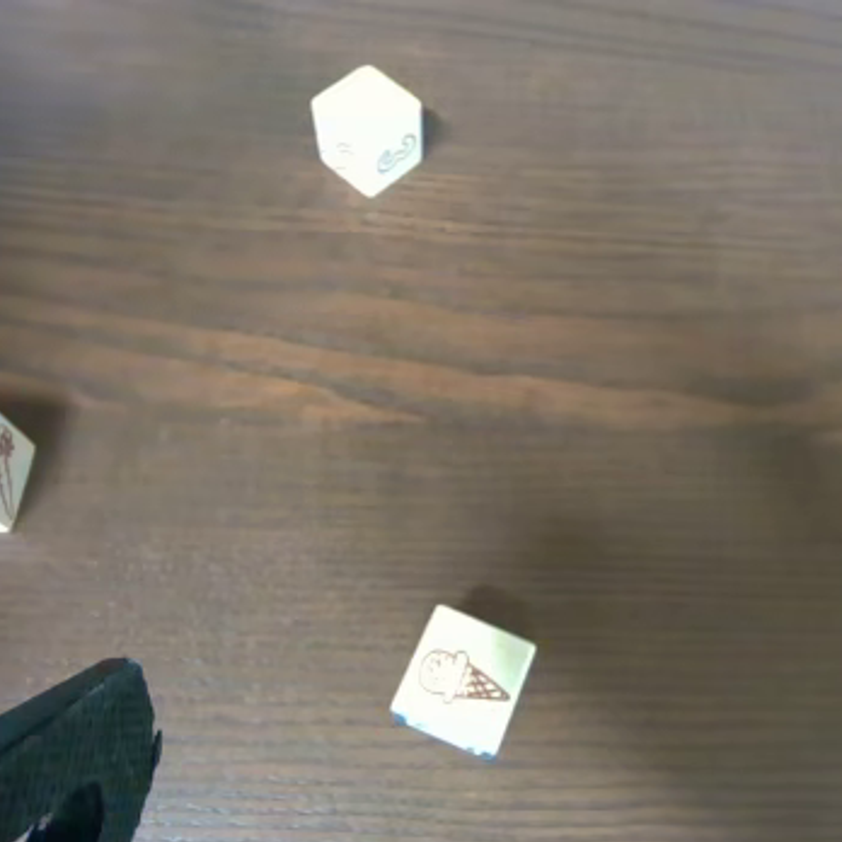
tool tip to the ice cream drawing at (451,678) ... 11.8cm
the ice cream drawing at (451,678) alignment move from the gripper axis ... 1.9cm left, then 7.4cm down
